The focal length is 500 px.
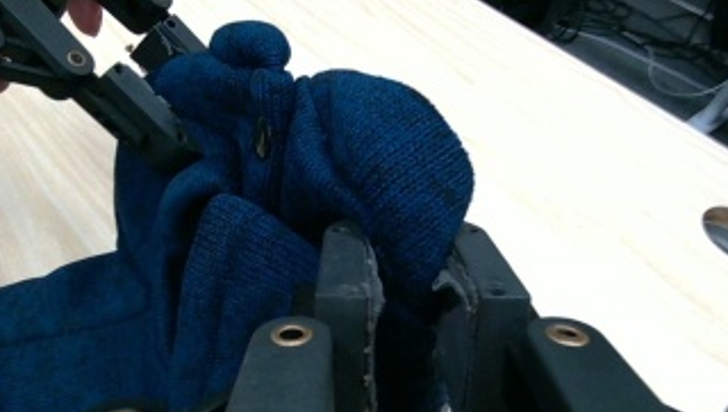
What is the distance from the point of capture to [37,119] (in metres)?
0.32

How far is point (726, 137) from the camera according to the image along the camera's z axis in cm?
154.0

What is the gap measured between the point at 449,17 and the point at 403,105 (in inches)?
15.63

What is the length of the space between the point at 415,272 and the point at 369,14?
0.40m

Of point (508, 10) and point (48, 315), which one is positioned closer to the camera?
point (48, 315)

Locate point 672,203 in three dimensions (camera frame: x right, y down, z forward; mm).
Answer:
(208, -1, 335)

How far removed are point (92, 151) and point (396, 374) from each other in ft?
0.91

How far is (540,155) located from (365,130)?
0.28m

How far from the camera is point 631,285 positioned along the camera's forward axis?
285mm

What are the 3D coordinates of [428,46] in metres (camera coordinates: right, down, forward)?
(0.055, -0.135, 0.427)

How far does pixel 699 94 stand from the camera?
167.2 cm

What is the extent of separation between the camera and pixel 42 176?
286 mm

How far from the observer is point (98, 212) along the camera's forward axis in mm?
273

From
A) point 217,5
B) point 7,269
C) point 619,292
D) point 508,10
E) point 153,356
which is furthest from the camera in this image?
point 508,10

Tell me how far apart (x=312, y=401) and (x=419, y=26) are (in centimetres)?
43.5

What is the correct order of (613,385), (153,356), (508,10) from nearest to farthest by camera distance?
(613,385) < (153,356) < (508,10)

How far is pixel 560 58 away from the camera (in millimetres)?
445

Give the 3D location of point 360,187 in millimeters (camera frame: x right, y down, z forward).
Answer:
(-1, -4, 100)

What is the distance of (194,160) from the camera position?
163mm

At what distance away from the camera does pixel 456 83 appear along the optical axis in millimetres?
397

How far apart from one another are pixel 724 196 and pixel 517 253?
6.91 inches

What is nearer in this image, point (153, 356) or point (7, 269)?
point (153, 356)

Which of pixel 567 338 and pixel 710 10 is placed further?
pixel 710 10
